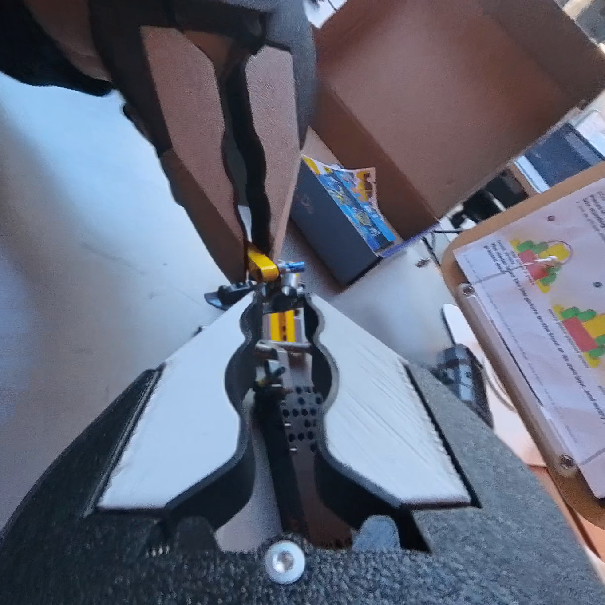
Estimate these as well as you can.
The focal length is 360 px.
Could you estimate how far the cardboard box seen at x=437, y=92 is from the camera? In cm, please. 55.1 cm
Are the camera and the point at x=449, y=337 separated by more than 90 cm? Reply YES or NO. NO
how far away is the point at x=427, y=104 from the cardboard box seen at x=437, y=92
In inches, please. 0.8 in
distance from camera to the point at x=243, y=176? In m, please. 0.188 m
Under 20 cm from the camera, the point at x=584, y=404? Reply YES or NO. NO
